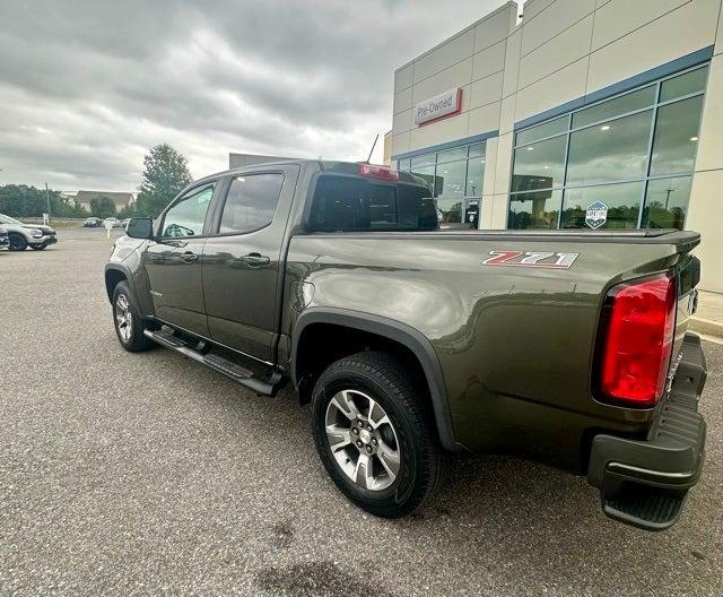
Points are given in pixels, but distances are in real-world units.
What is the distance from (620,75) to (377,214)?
1034 cm

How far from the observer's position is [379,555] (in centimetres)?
191

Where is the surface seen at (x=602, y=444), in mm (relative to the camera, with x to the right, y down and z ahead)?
(853, 518, 1466)

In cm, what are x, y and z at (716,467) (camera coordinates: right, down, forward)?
(223, 106, 260)

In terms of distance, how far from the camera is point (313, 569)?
5.98 ft

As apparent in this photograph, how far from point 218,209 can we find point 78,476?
204 cm

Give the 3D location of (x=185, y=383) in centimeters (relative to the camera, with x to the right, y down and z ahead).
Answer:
(-163, 79, 385)

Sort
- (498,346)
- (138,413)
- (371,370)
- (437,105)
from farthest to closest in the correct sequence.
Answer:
(437,105)
(138,413)
(371,370)
(498,346)

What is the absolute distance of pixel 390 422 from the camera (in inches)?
80.3

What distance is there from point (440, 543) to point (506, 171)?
14.2 meters

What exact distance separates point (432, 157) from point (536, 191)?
20.9 feet

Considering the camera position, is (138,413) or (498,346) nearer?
(498,346)

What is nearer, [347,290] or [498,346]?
[498,346]

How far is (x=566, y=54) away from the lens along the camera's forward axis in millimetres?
11695

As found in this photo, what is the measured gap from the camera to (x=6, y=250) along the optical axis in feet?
57.6

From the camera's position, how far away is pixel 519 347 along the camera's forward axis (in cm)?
159

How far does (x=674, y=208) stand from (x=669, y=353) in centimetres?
954

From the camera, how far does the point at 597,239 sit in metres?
1.53

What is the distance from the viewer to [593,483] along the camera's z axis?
149 centimetres

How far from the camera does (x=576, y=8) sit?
11.3 metres

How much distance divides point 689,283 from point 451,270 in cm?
121

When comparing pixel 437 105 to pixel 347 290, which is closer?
pixel 347 290

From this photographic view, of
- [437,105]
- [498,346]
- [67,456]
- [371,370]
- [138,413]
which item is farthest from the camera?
[437,105]
